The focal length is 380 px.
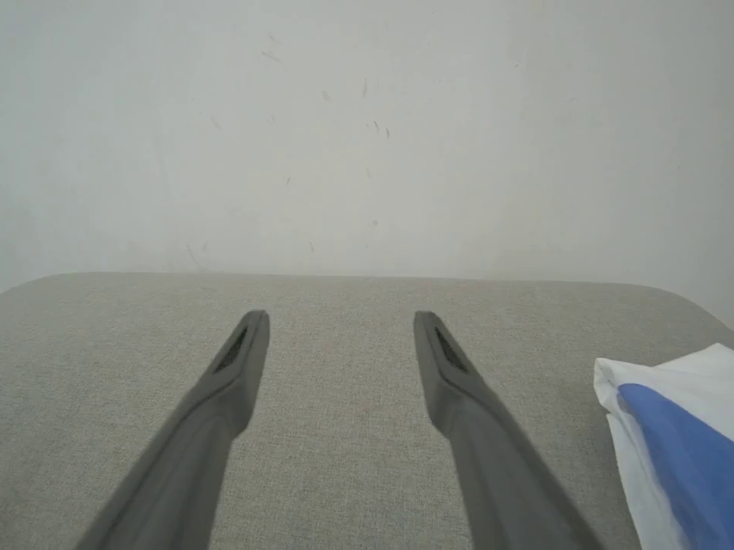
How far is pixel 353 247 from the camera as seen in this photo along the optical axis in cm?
70.9

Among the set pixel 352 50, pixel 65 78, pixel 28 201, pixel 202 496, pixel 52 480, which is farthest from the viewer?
pixel 28 201

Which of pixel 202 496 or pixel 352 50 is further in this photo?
pixel 352 50

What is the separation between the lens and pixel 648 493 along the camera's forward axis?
0.224m

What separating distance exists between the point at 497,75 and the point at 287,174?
0.366 m

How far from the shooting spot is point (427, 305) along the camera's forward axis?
47.2 cm

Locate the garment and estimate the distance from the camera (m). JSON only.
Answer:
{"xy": [712, 444], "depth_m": 0.210}

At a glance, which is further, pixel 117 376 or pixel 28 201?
pixel 28 201

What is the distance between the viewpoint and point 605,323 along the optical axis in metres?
0.438

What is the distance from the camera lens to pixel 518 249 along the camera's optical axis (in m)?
0.670

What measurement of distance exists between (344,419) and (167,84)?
631mm

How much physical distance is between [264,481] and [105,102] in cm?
72.3

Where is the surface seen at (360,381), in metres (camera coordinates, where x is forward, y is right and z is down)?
(0.340, -0.007, 0.096)

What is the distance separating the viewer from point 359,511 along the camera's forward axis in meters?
0.244

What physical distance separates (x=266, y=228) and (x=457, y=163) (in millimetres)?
365

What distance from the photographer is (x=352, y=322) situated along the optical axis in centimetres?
42.9

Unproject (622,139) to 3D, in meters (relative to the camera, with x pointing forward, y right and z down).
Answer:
(0.571, 0.378, -0.201)

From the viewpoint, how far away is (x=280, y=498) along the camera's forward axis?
250 mm
